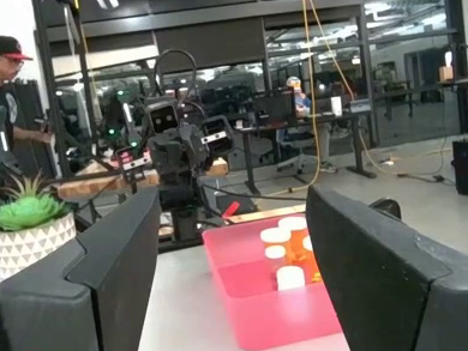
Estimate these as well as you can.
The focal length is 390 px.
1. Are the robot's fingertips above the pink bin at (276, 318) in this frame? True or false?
true
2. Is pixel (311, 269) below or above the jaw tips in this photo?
below
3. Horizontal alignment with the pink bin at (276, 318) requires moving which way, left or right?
right
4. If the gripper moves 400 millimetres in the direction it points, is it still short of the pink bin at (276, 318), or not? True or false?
false
